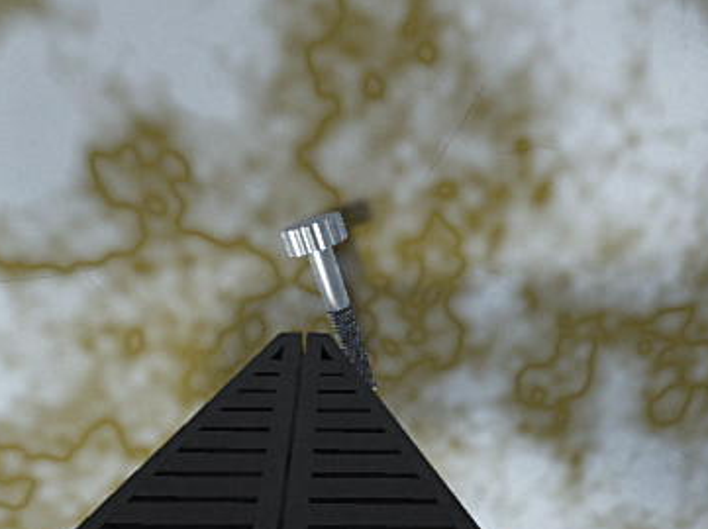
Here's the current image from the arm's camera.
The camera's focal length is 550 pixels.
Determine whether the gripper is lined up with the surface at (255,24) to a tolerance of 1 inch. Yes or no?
No.
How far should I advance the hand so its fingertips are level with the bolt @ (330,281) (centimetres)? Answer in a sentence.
Depth-wise, along the approach, the bolt @ (330,281) lies in front of the fingers by 1.5 centimetres.
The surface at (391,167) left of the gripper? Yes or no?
No.
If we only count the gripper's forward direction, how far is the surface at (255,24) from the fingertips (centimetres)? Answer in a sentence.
The surface at (255,24) lies ahead of the gripper tips, along the gripper axis, by 4.7 centimetres.
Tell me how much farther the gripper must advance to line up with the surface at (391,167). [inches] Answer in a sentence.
To be level with the surface at (391,167), the gripper must still advance 1.5 inches.
